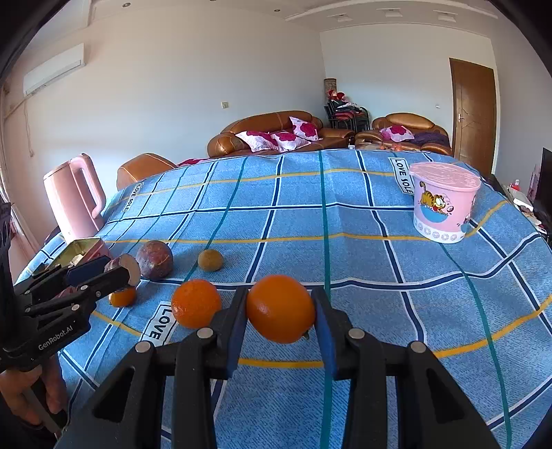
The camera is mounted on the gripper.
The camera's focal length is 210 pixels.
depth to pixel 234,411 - 4.2 inches.
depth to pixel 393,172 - 13.1 inches.
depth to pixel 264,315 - 3.9 inches.
